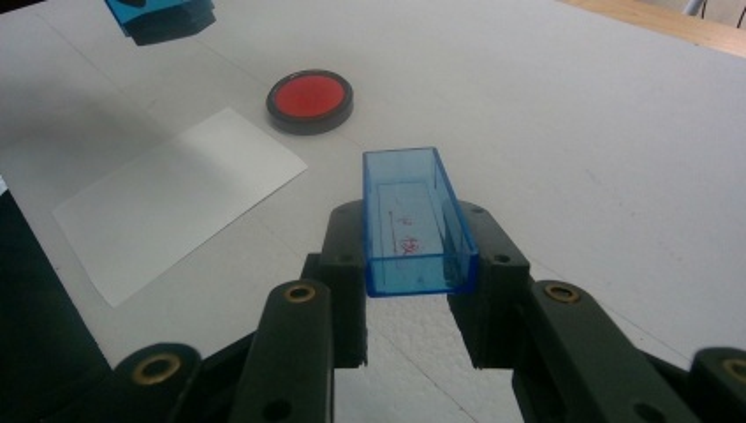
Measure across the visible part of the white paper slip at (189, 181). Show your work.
Real size ≈ 14.6 cm
Opposite edges: (81, 260), (261, 130)
Size in pixels = √((261 − 81)² + (260 − 130)²) = 222 px
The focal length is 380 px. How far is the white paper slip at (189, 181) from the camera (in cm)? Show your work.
Depth = focal length × real size ÷ size in pixels = 380 × 14.6 ÷ 222 = 25.0 cm
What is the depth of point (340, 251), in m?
0.08
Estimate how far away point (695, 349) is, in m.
0.19
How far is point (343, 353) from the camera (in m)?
0.08
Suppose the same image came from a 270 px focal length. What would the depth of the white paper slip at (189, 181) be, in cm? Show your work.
Depth = focal length × real size ÷ size in pixels = 270 × 14.6 ÷ 222 = 17.8 cm
